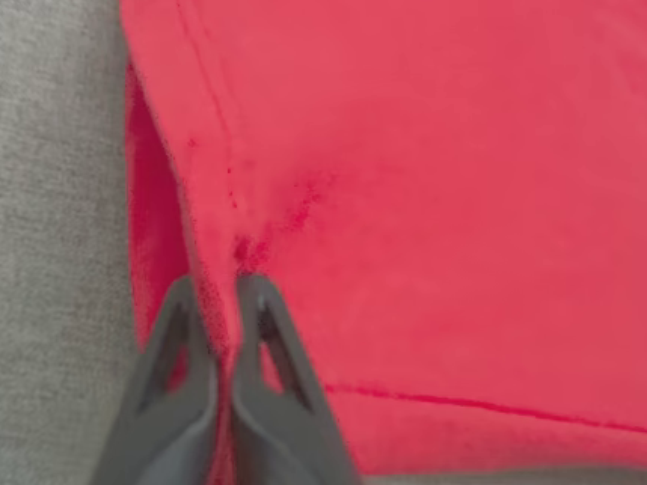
- the spot at pixel (555, 139) camera range: 9 in
- range to the spot at pixel (282, 414): 3 in
- farther one between the spot at pixel (495, 0) and the spot at pixel (519, 411): The spot at pixel (495, 0)
- the spot at pixel (165, 241)-the spot at pixel (539, 323) closer to camera: The spot at pixel (165, 241)
